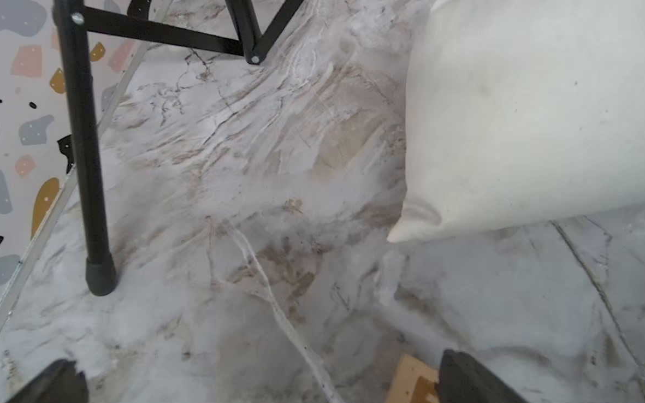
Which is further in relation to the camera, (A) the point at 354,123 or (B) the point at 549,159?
(A) the point at 354,123

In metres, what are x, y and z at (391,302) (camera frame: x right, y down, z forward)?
(0.035, 0.050, 0.213)

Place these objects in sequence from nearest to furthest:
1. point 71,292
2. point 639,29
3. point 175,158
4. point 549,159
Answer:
1. point 639,29
2. point 549,159
3. point 71,292
4. point 175,158

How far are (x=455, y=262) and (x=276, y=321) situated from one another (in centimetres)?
10.4

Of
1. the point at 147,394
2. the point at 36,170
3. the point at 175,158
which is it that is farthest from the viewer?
the point at 36,170

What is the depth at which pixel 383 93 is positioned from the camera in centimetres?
28.0

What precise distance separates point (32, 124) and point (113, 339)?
0.748 ft

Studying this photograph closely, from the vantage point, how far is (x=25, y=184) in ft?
1.003

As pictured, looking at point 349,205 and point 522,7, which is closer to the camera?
point 522,7

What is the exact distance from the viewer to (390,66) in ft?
0.954

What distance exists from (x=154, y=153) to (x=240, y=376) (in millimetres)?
176

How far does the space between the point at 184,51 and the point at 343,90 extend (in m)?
0.172

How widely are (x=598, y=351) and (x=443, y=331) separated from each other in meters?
0.064

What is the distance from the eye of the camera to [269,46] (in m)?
0.268

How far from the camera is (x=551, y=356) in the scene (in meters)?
0.196

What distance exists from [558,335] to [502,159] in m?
0.091

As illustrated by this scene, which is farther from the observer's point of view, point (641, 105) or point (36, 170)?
point (36, 170)

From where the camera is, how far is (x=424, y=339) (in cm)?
20.3

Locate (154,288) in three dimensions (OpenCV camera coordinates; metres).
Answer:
(-0.111, 0.053, 0.231)

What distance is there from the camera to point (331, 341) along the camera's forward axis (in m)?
0.208

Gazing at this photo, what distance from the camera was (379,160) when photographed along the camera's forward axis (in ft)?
0.834

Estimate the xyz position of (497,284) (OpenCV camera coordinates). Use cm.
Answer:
(8.8, 3.9, 21.3)

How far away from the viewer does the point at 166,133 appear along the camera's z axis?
0.291 meters
